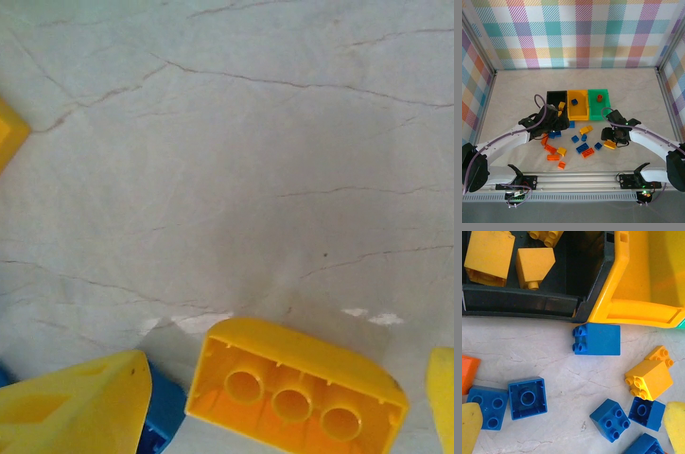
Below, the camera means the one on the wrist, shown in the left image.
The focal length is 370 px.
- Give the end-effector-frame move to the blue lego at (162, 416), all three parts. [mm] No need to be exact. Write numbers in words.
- Forty-three millimetres left / forty-four millimetres down / nineteen millimetres forward.
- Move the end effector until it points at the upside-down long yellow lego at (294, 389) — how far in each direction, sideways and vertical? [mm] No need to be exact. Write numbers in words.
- Three millimetres right / twenty-one millimetres down.
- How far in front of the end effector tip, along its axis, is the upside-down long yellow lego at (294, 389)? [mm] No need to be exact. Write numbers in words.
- Twelve millimetres.
